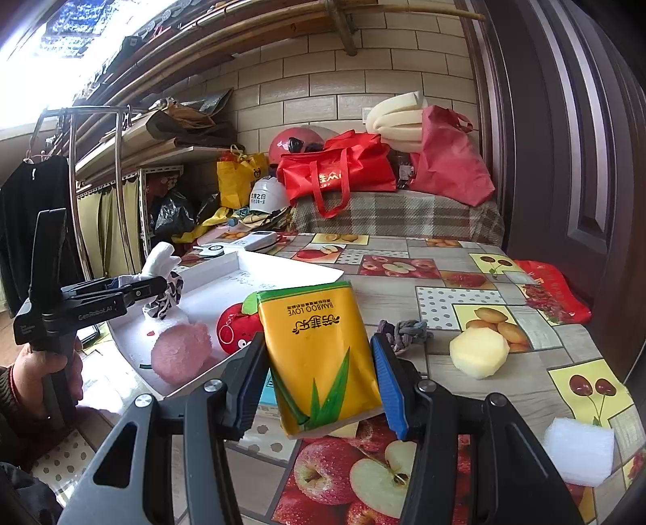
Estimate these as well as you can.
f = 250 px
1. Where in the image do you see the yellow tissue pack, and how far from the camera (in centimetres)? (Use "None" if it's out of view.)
(318,355), 11 centimeters
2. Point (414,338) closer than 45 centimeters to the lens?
yes
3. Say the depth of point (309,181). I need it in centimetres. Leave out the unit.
80
